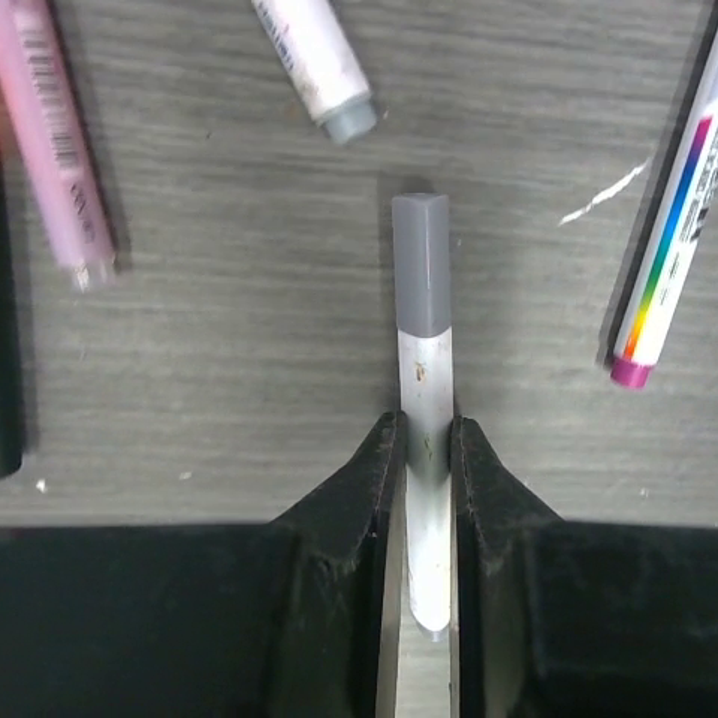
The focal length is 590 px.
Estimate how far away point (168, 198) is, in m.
0.128
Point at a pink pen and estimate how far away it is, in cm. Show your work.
Location: (57, 135)
Edge pixels: (19, 146), (80, 127)
Span in the image = √((80 − 19)² + (146 − 127)²) = 64 px
Real span ≈ 1.2 cm
Distance from the camera = focal length × real span / span in the image = 590 × 1.2 / 64 = 11.1 cm
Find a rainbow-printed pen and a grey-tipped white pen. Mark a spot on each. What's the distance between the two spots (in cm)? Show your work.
Rainbow-printed pen: pixel (693, 195), depth ≈ 12.9 cm
Grey-tipped white pen: pixel (311, 68), depth ≈ 11.2 cm
Gap in the image plane ≈ 8.3 cm
Depth gap = 12.9 − 11.2 = 1.7 cm
Total distance = √(gap in the image plane² + depth gap²) = √(8.3² + 1.7²) = 8.5 cm
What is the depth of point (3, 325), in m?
0.130
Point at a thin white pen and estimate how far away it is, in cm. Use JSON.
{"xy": [425, 382], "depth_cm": 13.4}
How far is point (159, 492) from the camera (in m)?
0.155
